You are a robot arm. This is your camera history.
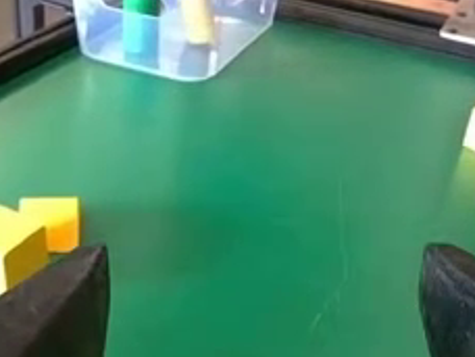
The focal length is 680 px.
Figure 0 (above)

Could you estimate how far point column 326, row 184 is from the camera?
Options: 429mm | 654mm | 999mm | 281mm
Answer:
429mm
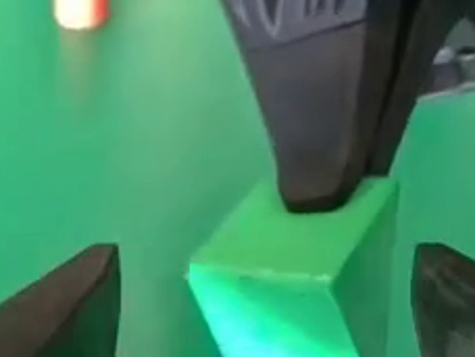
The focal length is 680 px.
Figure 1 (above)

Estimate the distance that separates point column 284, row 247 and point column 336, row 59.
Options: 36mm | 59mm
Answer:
36mm
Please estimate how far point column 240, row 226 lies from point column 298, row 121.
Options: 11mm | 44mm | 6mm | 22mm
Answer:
22mm
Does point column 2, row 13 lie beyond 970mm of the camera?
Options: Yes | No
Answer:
No
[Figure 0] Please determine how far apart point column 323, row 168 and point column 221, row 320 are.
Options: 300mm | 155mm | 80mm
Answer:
155mm
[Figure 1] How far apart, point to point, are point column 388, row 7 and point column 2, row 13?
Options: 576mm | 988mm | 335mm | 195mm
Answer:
335mm
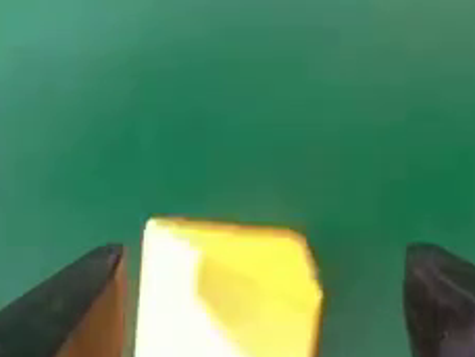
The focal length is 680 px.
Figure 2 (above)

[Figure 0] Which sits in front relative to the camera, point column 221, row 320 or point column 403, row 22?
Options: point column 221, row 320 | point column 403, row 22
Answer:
point column 221, row 320
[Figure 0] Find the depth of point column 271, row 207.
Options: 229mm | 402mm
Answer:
402mm
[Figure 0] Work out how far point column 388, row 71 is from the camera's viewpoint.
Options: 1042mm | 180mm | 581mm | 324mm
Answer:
581mm
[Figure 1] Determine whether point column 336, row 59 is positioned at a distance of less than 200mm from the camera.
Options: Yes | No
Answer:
Yes
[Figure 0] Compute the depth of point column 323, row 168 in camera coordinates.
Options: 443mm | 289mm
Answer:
443mm
